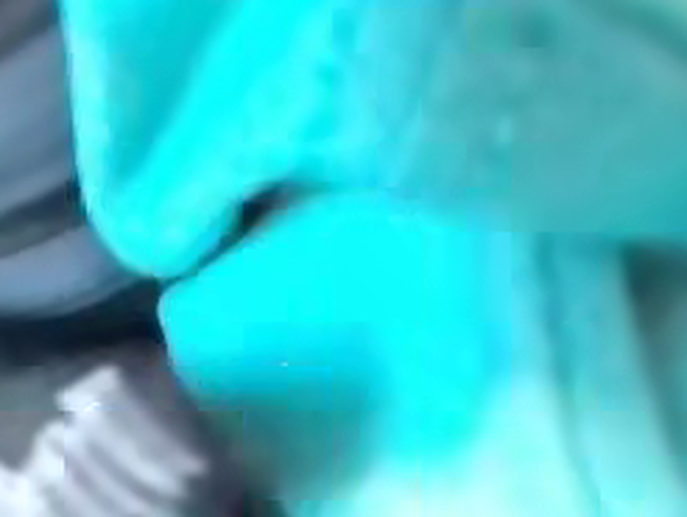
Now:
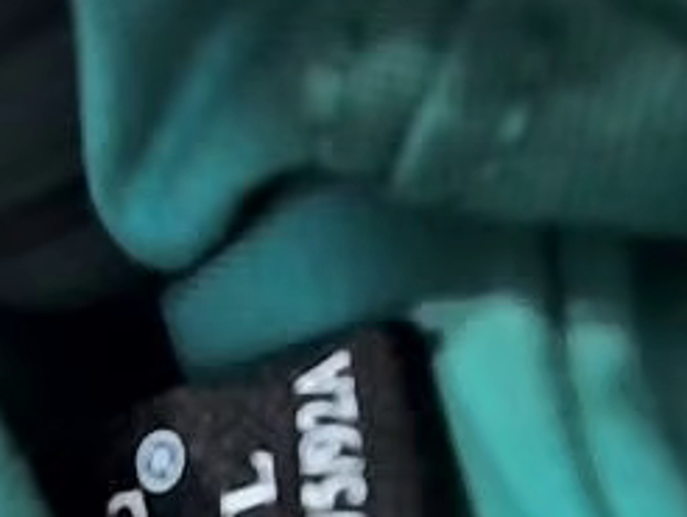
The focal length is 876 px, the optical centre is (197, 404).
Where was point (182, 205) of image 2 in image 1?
moved
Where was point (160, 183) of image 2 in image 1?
moved
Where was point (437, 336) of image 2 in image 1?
moved
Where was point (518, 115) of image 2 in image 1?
moved
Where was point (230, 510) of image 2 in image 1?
out of view
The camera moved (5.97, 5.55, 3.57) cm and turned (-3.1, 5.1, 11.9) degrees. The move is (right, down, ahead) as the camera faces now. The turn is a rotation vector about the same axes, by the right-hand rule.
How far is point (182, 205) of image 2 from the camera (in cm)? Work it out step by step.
Match in image 1: it moved, so can't triangulate
Depth by eye ~ 7.0 cm
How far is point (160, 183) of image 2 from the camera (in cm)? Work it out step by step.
Match in image 1: it moved, so can't triangulate
Depth by eye ~ 6.9 cm
